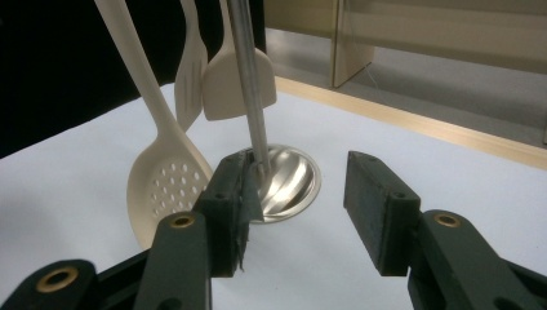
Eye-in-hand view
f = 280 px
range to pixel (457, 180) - 35.8 cm
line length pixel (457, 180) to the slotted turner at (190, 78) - 34.8 cm
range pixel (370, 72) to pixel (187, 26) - 213.4 cm
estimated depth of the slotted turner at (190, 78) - 29.2 cm
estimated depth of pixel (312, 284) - 26.8 cm
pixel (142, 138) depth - 47.2 cm
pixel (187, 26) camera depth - 25.9 cm
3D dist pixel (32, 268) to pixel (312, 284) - 30.0 cm
